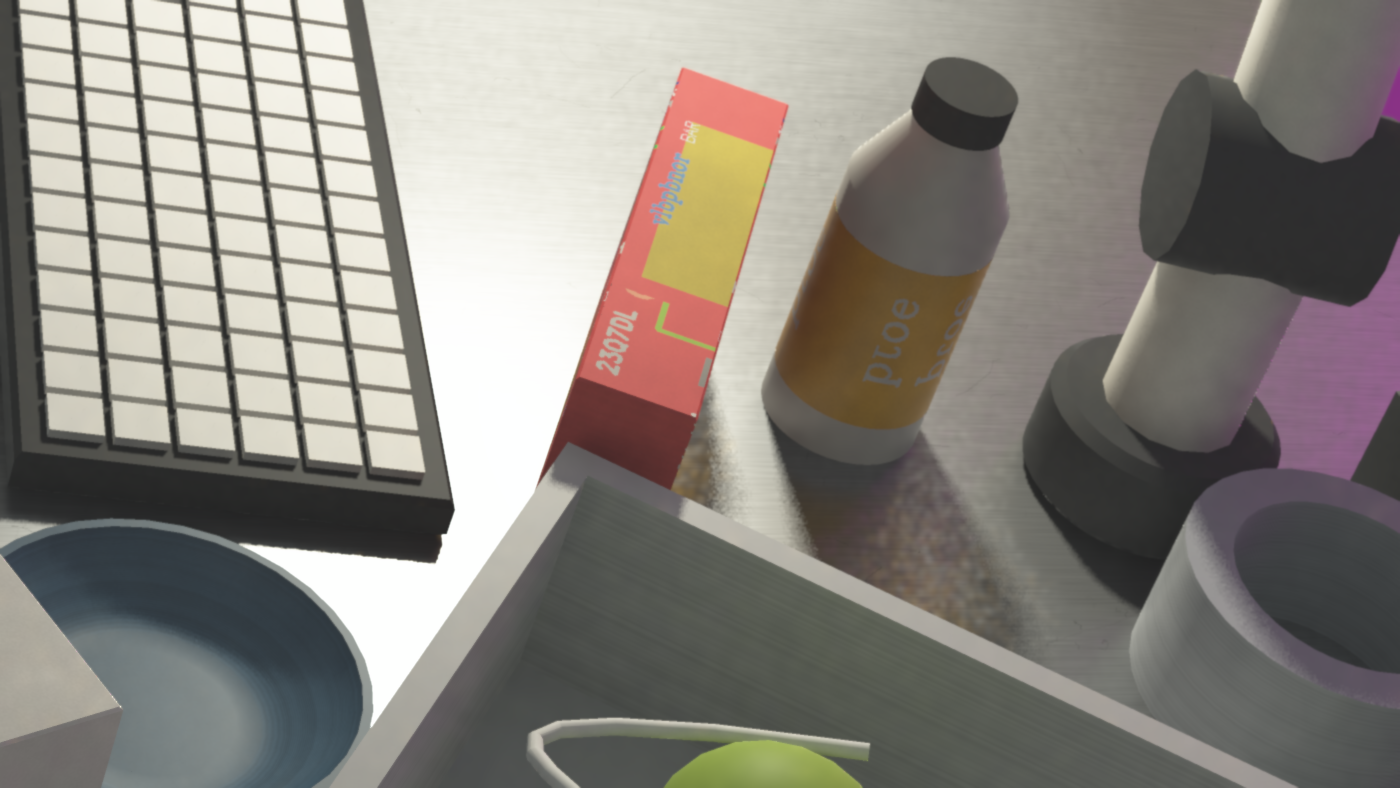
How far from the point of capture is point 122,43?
1.299m

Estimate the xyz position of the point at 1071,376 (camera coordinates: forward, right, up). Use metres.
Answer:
(1.280, 0.119, 0.006)

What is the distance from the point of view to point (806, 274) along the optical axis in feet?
4.120

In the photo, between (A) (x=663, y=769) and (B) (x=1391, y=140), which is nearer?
(A) (x=663, y=769)

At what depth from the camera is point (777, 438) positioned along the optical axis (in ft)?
4.159

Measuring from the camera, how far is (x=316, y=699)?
1096mm

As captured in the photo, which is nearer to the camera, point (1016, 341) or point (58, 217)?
point (58, 217)

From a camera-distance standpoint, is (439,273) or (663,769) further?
(439,273)

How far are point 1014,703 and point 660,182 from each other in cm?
20.2

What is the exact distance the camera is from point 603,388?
3.630 ft

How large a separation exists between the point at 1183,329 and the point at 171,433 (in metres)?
0.316

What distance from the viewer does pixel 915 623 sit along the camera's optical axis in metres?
1.095

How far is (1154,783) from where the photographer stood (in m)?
1.092

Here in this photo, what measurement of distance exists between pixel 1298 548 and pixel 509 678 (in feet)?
0.886

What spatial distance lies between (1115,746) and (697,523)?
0.129 meters

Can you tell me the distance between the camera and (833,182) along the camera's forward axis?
139.1cm

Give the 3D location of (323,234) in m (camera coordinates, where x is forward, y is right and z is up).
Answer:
(1.251, -0.118, 0.050)
